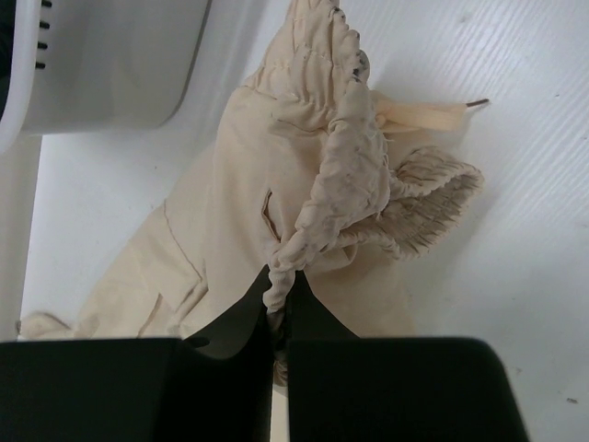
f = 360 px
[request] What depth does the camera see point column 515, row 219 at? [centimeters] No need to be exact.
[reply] Looks like 21 cm.
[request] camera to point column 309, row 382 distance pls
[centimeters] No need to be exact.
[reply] Roughly 3 cm.
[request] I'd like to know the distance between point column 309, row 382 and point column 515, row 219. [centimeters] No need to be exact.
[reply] Somewhere around 22 cm.
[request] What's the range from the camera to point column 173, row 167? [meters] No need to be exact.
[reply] Point column 173, row 167 sits about 0.36 m away.
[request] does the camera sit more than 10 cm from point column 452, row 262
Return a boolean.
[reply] True
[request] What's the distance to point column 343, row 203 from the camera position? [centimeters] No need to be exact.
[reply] It's 12 cm away.
